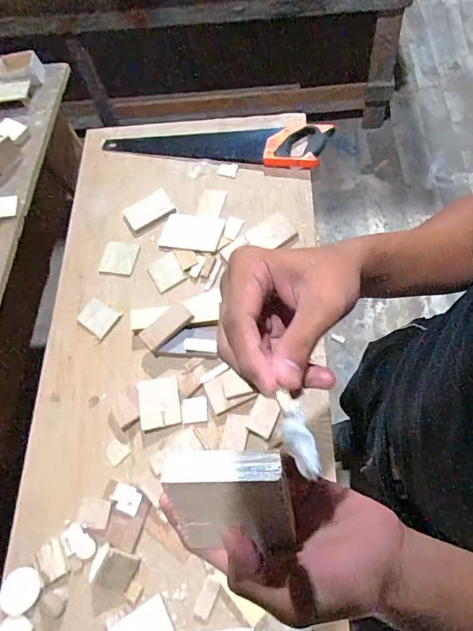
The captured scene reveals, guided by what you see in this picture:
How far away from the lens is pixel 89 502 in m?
0.72

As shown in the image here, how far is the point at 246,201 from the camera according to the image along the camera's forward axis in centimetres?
89.2

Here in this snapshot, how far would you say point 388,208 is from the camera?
1.66m

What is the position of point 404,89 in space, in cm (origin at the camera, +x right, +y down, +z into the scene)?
(81.5, -110.2, 196.8)

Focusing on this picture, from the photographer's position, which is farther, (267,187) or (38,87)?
(38,87)

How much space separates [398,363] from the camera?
427 millimetres

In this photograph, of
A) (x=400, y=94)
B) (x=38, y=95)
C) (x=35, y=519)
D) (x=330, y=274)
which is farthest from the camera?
(x=400, y=94)

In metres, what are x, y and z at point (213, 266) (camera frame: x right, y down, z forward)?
(-0.043, -0.099, 0.845)

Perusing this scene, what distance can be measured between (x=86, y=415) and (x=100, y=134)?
2.153 feet

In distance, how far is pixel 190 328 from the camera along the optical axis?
785mm

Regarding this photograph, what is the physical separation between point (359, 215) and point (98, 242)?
1.10m

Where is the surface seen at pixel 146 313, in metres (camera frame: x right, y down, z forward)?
(-0.163, -0.005, 0.808)

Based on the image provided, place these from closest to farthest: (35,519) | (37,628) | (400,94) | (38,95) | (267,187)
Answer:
(37,628) < (35,519) < (267,187) < (38,95) < (400,94)

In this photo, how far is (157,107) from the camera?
1.77m

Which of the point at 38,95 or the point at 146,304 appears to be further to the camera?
the point at 38,95

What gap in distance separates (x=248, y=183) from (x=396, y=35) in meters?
1.15

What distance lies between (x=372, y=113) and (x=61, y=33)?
126.3 cm

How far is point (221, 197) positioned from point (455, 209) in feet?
1.89

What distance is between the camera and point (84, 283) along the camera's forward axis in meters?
0.89

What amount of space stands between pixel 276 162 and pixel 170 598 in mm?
820

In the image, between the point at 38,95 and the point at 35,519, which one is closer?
the point at 35,519

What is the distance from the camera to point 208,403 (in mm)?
747

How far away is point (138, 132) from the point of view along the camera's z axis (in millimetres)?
1023
